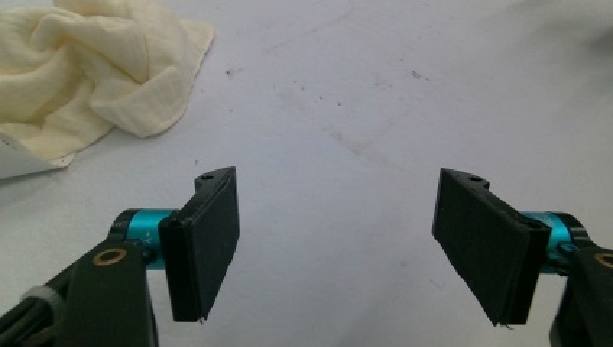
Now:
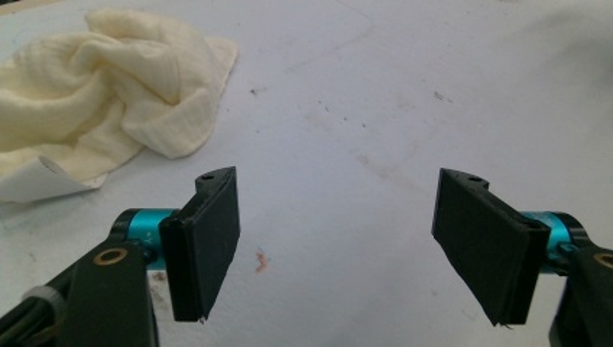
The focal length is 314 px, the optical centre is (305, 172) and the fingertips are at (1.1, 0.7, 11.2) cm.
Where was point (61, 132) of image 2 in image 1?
[25, 110]
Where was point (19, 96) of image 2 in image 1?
out of view
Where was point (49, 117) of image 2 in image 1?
[10, 94]
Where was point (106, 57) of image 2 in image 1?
[69, 32]
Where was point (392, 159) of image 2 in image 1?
[366, 135]
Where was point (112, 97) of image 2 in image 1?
[80, 76]
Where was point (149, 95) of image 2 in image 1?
[117, 73]
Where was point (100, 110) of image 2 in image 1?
[67, 89]
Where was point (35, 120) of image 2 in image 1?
out of view
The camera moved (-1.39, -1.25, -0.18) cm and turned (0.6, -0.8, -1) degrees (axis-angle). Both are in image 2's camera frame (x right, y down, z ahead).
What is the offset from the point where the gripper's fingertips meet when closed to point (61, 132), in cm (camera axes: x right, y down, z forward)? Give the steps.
Same point in image 1: (25, 110)
Lens distortion: small
Corrected for the turn = (25, 110) rotated by (-0.6, 0.8, 1) degrees = (34, 109)
Shift in x = 34 - 61 = -27 px
Pixels from centre = 34 - 305 = -271 px
Depth = (focal length * move right - pixels from centre * move ahead) / shift = (314 * (-1.39) - (-271) * (-0.18)) / (-27) = (-436.46 - 48.78) / (-27) = -485.24 / (-27) = 18.0 cm
Right of the camera = (x - centre x) * depth / focal length = (61 - 305) * 18.0 / 314 = -14.0 cm
Down from the camera = (y - centre y) * depth / focal length = (132 - 172) * 18.0 / 314 = -2.3 cm
From the fingertips = (right, down, depth) - fingertips = (-14.0, -2.3, 18.0) - (1.1, 0.7, 11.2) = (-15.1, -3.0, 6.8) cm
Would closing now pinch that exact spot? no
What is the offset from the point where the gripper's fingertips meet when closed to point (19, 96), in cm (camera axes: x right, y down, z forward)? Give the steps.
Same point in image 1: out of view, so can't triangulate
Depth: about 17.4 cm
Right of the camera: about -16.0 cm
Down from the camera: about -4.3 cm
From the fingertips = (right, down, depth) - fingertips = (-16.0, -4.3, 17.4) - (1.1, 0.7, 11.2) = (-17.1, -5.0, 6.2) cm
Would closing now pinch that exact spot? no
